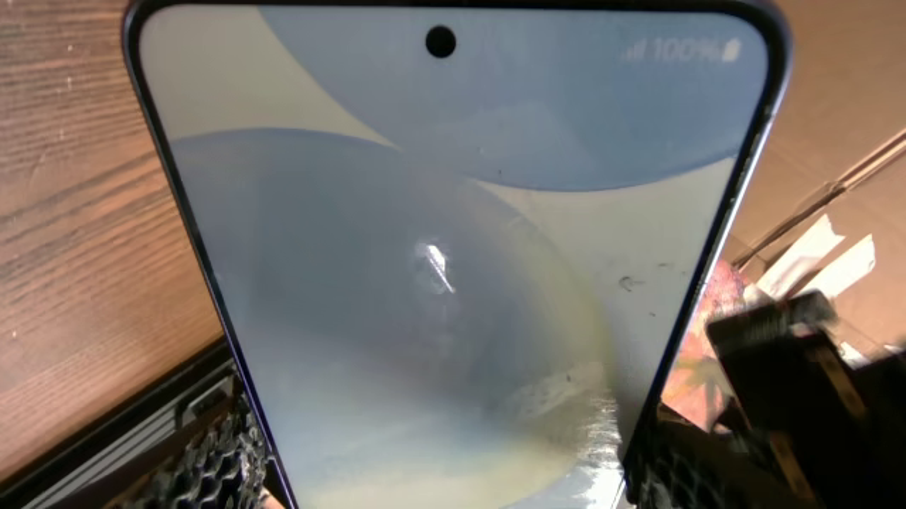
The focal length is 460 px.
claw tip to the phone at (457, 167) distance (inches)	2.3
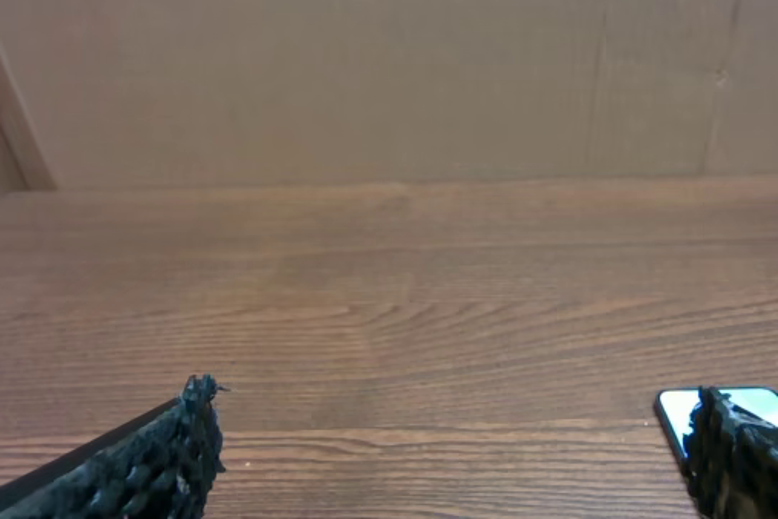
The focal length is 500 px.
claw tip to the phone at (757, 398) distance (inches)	11.2
